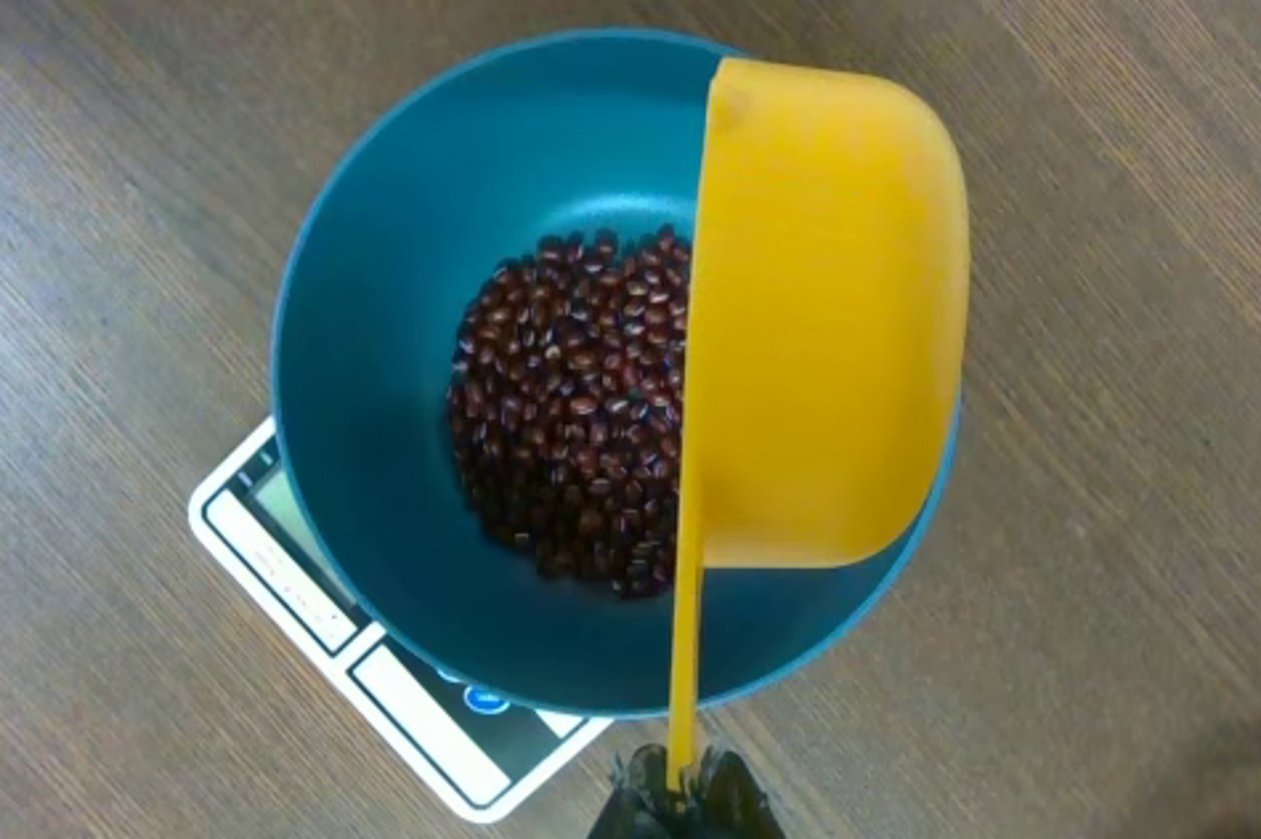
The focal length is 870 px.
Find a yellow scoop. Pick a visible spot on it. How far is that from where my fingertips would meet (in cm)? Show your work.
Where the fingertips would meet: at (696, 793), depth ≈ 9.5 cm
Yellow scoop: at (832, 256), depth ≈ 9.2 cm
Forward = object depth - fingertip depth = 9.2 - 9.5 = -0.3 cm
Right of the fingertips ≈ 1.4 cm
Down from the fingertips ≈ -5.8 cm
Total distance = √(forward² + right² + down²) = √((-0.3)² + 1.4² + (-5.8)²) = 6.0 cm
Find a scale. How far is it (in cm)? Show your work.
Location: (484, 747)
Edge pixels: (207, 477), (546, 779)
Apparent size = √((546 - 207)² + (779 - 477)²) = 454 px
Actual size ≈ 15.5 cm
Distance = focal length · actual size / apparent size = 870 · 15.5 / 454 = 29.7 cm
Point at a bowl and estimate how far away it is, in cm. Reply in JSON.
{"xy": [542, 144], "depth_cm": 24.1}
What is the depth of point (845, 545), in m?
0.100
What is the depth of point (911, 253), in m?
0.092
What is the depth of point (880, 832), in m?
0.319
